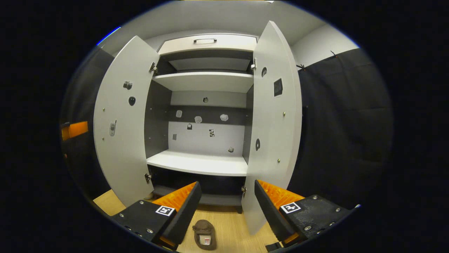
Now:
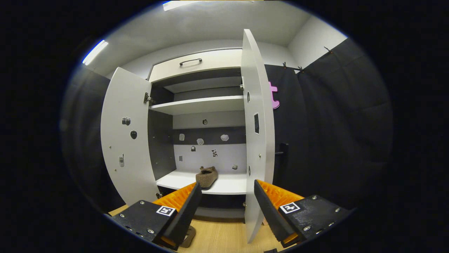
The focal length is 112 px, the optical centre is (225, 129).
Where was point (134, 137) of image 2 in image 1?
[131, 103]
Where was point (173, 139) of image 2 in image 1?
[169, 115]
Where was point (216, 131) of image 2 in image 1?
[216, 111]
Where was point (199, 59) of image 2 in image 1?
[214, 39]
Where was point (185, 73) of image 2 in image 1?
[197, 49]
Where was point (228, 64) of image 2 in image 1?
[241, 47]
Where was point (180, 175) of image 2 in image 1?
[172, 154]
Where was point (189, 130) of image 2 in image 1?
[187, 107]
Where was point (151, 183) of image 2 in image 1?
[141, 160]
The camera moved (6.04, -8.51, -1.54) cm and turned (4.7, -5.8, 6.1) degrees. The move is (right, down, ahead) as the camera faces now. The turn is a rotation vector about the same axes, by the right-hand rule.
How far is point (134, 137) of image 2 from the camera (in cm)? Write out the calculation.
In image 1: (131, 103)
Lens distortion: too large to triangulate
Depth ≈ 36.0 cm
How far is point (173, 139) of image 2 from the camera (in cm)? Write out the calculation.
In image 1: (169, 115)
Lens distortion: too large to triangulate
Depth ≈ 73.2 cm
